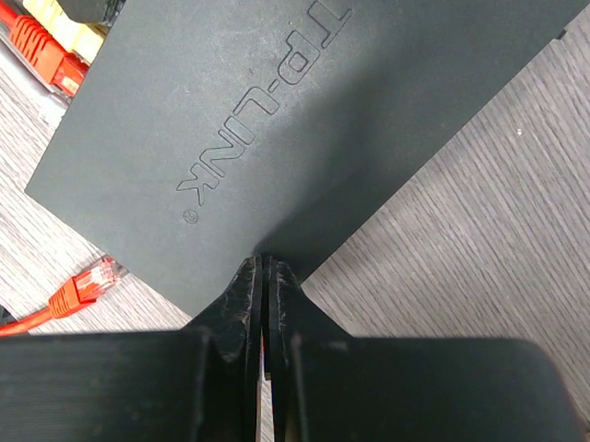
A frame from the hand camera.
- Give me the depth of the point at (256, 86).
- It's 13.1 centimeters away.
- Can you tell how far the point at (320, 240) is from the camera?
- 14.9 centimeters, roughly.
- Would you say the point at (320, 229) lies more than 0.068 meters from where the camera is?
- Yep
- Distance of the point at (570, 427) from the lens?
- Depth: 3.2 centimeters.
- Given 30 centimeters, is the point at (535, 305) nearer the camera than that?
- Yep
